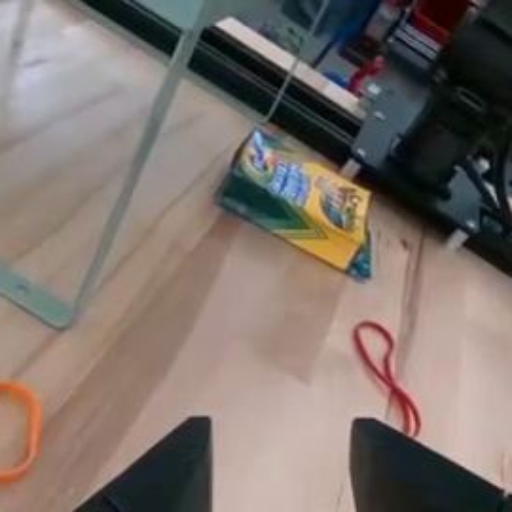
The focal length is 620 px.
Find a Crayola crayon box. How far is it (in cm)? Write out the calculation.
Position in the image: (285, 192)
Opposite edges: (230, 163), (366, 235)
Size in the image = sqrt((366 - 230)^2 + (235 - 163)^2) = 154 px
True size ≈ 10.2 cm
Depth = focal length * true size / size in the image = 620 * 10.2 / 154 = 41.1 cm
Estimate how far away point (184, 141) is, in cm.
43.3
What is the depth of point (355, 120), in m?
0.557
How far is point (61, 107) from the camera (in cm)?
39.4
